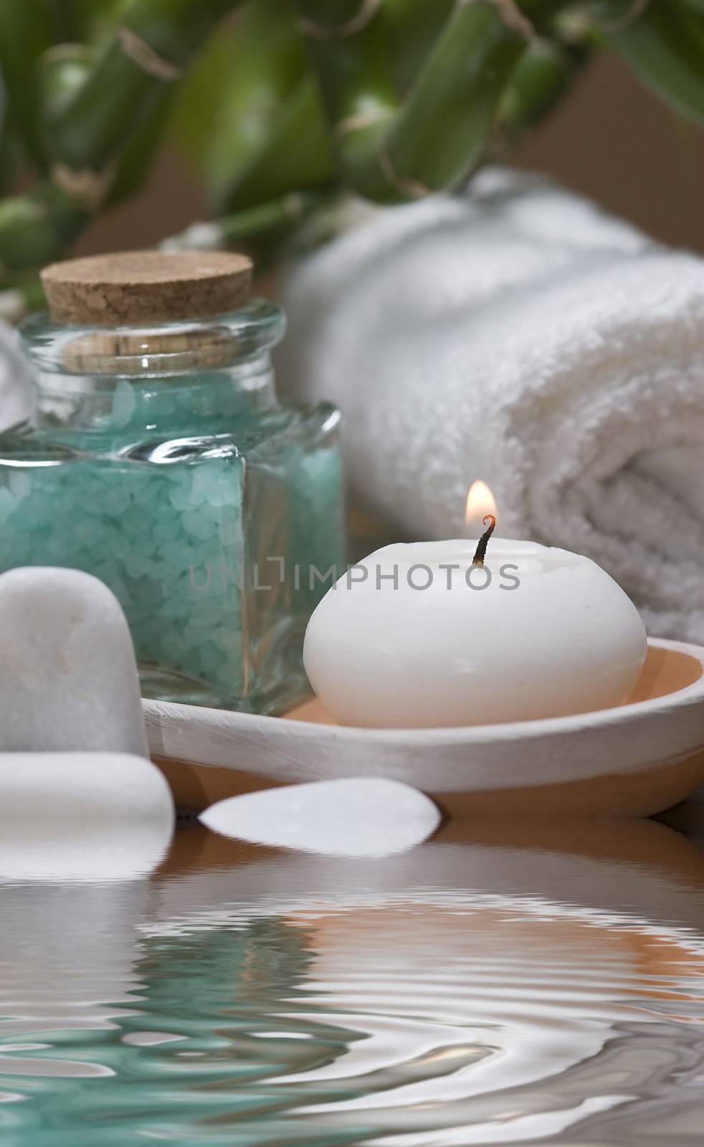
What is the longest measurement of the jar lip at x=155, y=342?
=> Approx. 4.1 cm
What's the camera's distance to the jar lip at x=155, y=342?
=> Approx. 33.1 cm
